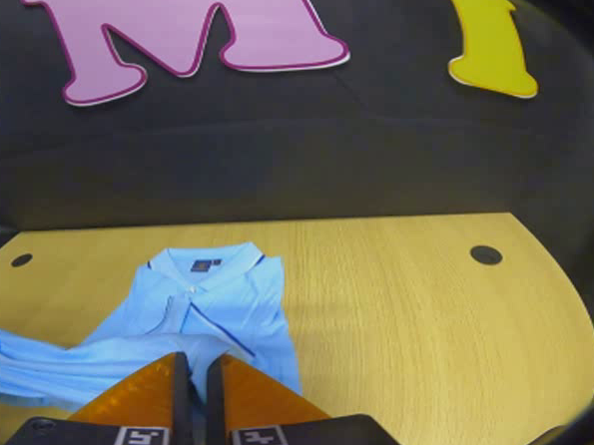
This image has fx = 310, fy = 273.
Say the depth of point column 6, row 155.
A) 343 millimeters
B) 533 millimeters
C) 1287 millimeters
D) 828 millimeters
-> A
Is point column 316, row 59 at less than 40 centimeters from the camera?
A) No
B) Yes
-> B
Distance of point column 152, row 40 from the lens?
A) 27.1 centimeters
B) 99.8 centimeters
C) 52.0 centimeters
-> A
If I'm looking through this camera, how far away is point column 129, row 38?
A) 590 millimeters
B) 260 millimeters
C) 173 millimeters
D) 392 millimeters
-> B
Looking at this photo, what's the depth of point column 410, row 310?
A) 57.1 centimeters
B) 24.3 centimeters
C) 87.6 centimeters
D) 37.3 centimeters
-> D
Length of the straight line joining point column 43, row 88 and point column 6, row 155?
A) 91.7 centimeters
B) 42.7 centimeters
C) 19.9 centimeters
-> C
